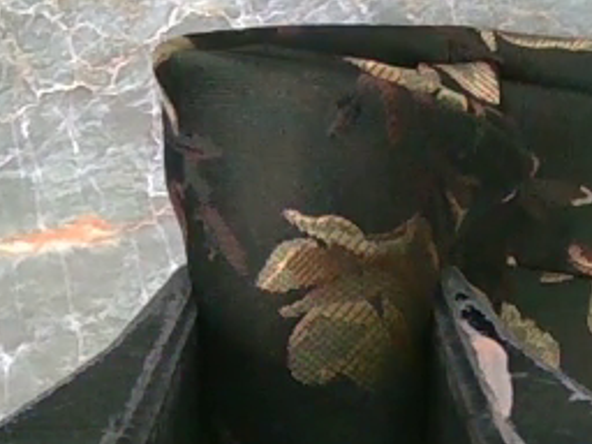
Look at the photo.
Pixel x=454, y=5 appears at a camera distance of 19 cm.
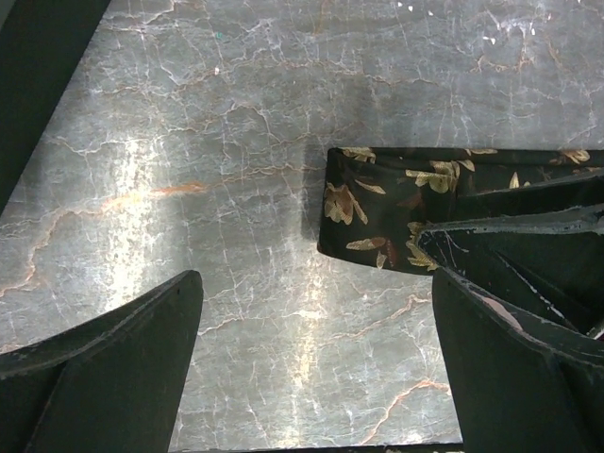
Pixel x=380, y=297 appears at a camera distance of 27 cm.
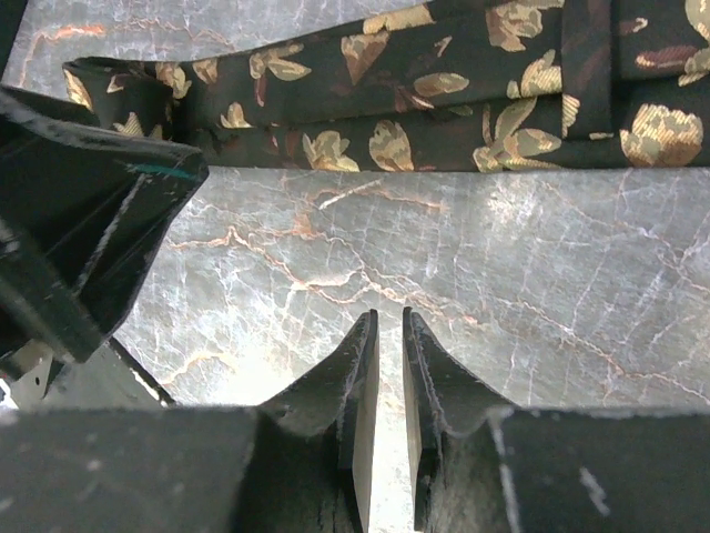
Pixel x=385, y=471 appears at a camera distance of 20 cm.
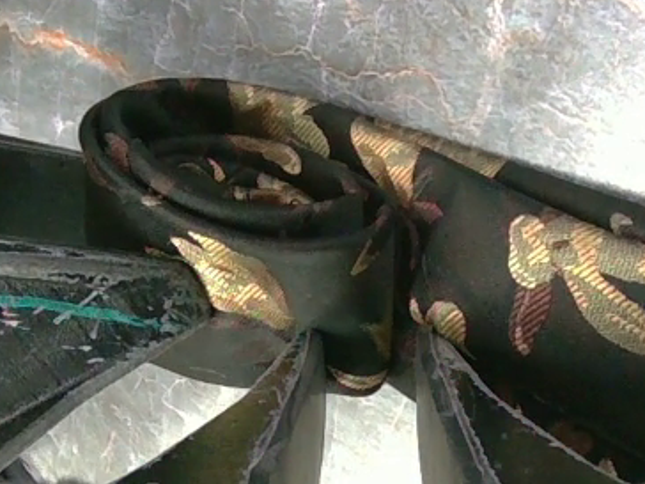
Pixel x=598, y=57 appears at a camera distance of 12 cm.
